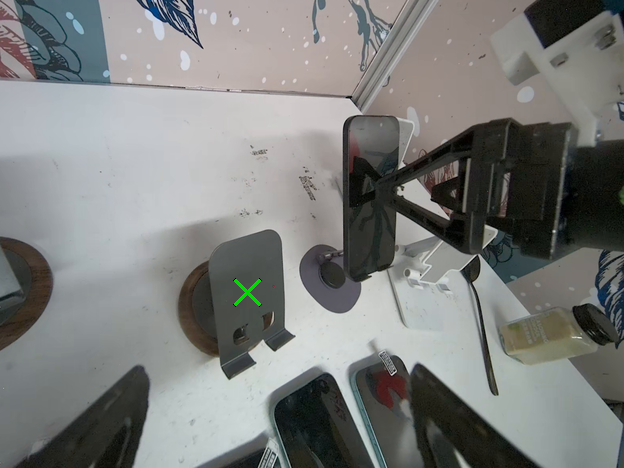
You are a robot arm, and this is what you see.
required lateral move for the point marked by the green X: left
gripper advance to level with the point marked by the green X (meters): 0.110
